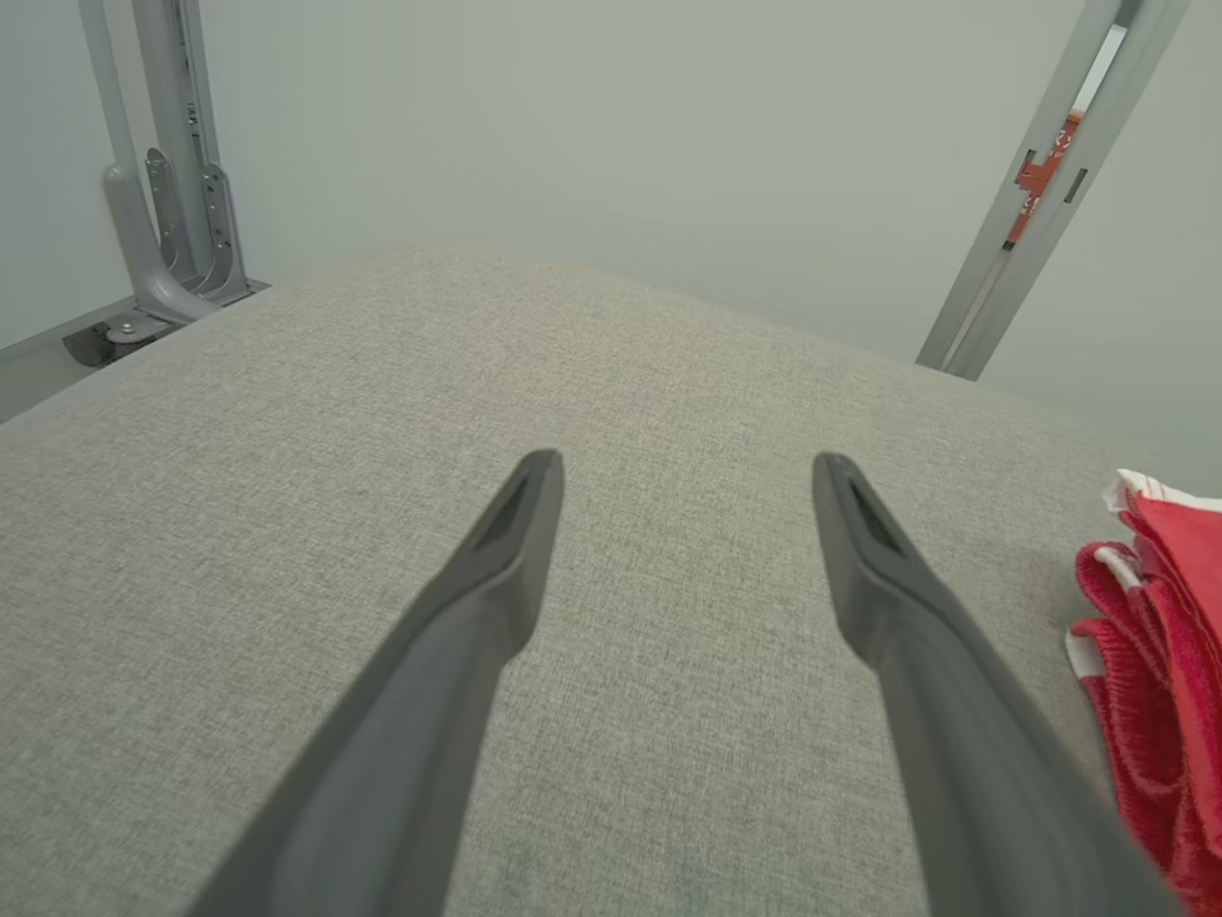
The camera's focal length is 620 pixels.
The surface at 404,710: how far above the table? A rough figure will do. It's 13 cm up.
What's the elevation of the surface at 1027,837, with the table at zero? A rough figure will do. Its height is 14 cm.
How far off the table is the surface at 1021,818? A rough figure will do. Its height is 14 cm.
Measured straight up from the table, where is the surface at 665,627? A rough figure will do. It's 0 cm up.
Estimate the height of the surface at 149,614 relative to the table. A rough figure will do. Its height is 0 cm.
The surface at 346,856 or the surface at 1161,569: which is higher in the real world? It's the surface at 346,856.
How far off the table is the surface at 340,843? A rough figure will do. It's 13 cm up.
